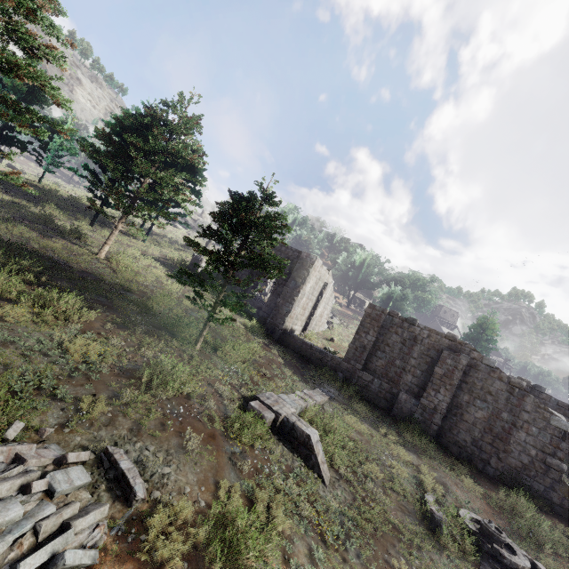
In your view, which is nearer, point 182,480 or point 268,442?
point 182,480

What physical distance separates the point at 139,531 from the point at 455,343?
17.3 meters

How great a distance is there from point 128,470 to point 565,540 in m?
17.3

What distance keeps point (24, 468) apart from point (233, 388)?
6.89 metres

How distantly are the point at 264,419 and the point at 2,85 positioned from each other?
3519cm

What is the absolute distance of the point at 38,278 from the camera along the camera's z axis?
10969mm

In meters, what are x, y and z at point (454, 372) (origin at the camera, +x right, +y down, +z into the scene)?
(9.63, 5.00, 16.09)

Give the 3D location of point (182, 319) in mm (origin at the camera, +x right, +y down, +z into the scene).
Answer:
(-5130, 1770, 14336)

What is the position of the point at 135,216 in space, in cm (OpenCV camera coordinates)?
(-903, -412, 1725)

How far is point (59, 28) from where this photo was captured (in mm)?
9930

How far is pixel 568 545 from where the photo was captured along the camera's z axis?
444 inches

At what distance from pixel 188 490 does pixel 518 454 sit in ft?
55.2

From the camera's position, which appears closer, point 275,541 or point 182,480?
point 275,541

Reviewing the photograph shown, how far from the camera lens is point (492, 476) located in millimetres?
14648

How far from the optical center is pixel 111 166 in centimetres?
1580

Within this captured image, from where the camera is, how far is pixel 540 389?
21562mm

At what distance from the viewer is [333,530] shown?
287 inches

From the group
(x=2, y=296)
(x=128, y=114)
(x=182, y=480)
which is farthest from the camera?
(x=128, y=114)

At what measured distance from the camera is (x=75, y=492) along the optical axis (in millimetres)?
4863

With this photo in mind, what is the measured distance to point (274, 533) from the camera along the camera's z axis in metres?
5.79

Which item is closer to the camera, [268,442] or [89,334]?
[268,442]

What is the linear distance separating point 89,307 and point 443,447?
18.7 metres

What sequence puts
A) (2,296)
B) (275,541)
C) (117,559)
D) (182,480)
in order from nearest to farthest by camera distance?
(117,559) → (275,541) → (182,480) → (2,296)
